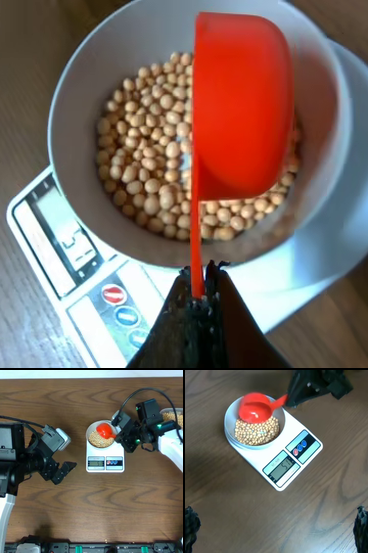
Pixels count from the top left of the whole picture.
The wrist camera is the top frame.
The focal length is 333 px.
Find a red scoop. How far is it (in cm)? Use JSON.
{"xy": [242, 102], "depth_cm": 8.8}
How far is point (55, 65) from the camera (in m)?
0.246
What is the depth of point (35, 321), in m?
0.212
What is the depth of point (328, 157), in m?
0.136
